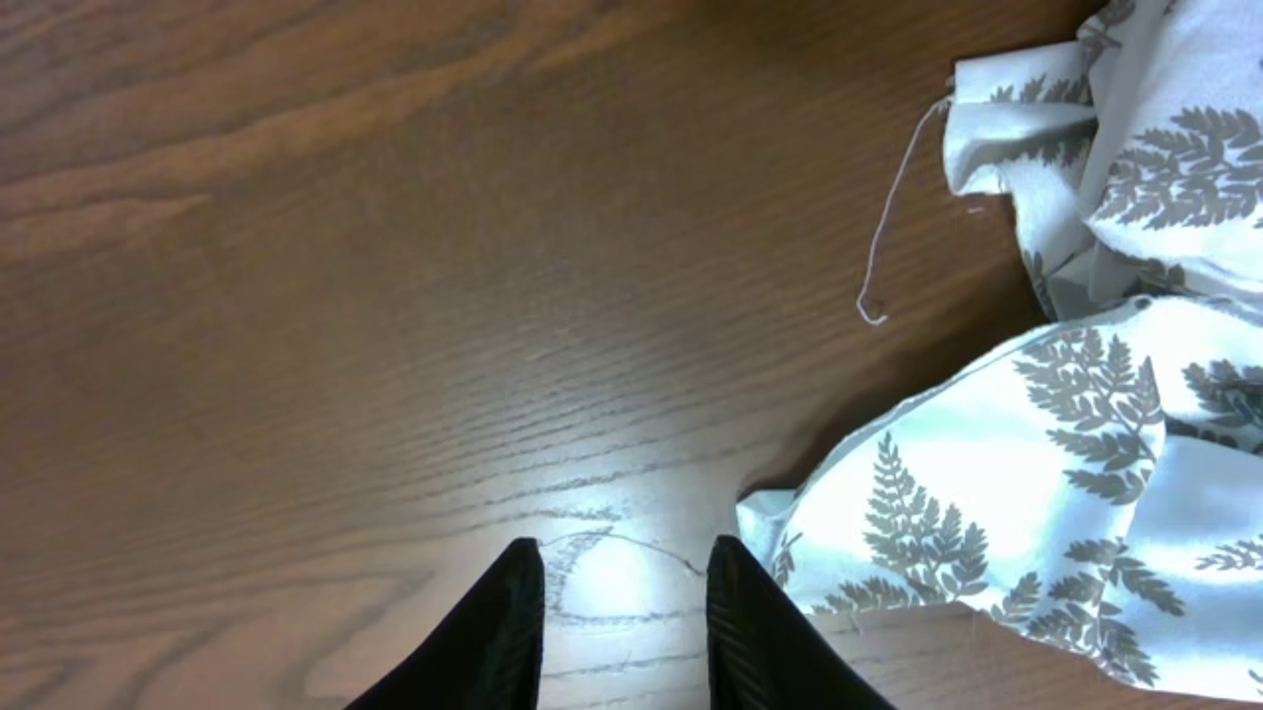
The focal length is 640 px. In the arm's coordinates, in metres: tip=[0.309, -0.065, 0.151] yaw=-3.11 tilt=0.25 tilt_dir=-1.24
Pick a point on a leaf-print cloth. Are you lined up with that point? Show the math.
Leaf-print cloth: pixel (1046, 496)
Where the gripper would land: (658, 363)
Offset right in the picture ≈ 0.138 m
Offset up in the picture ≈ -0.038 m
Picture right, in the arm's axes = (cos(yaw), sin(yaw)) = (cos(-3.11), sin(-3.11)) = (-1.000, -0.032)
Picture up, in the arm's axes = (-sin(yaw), cos(yaw)) = (0.032, -1.000)
Move = offset right * picture right + offset up * picture up = 0.138 * (-1.000, -0.032) + (-0.038) * (0.032, -1.000) = (-0.139, 0.034) m
Goal = tip + move = (0.309, -0.065) + (-0.139, 0.034) = (0.170, -0.031) m
Length of the move = sqrt((-0.139)^2 + 0.034^2) = 0.143 m
Lined up (within 0.02 m)? 0.143 >= 0.02, so no
